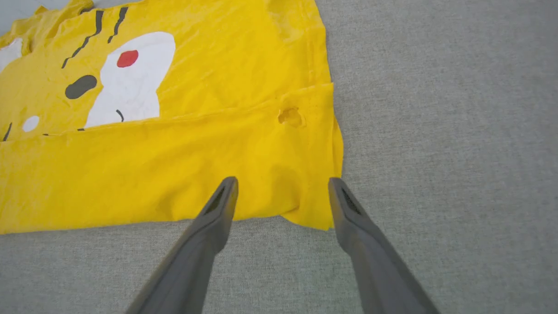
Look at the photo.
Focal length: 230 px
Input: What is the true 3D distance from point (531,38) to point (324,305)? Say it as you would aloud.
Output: twenty-six centimetres
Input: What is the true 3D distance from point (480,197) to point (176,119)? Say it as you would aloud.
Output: twenty-two centimetres
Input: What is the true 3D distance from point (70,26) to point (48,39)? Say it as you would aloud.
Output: four centimetres
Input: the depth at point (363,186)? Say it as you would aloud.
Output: fifteen centimetres
